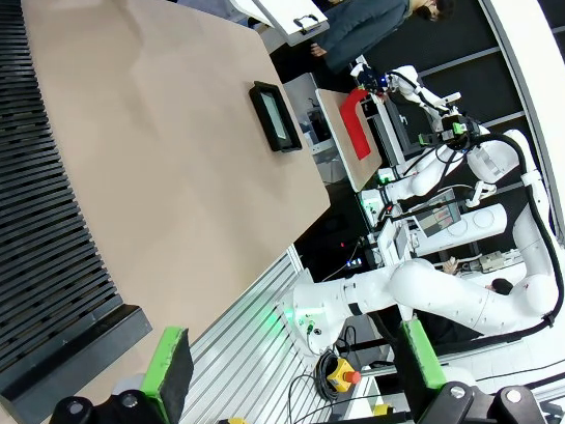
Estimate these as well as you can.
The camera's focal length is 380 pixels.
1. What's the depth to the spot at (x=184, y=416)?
The camera is 58.4 centimetres from the spot at (x=184, y=416).
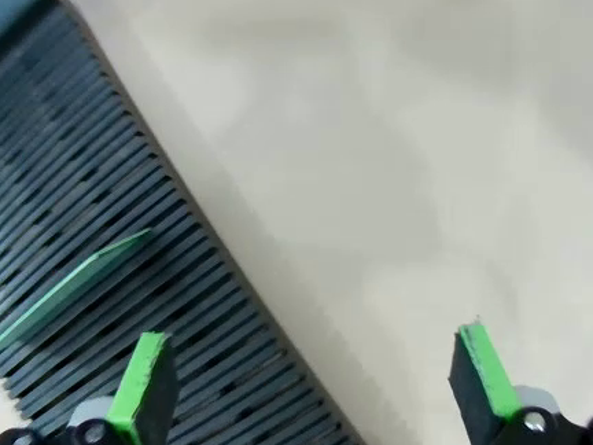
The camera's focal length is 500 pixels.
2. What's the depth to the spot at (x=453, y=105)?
The camera is 26.4 centimetres from the spot at (x=453, y=105).
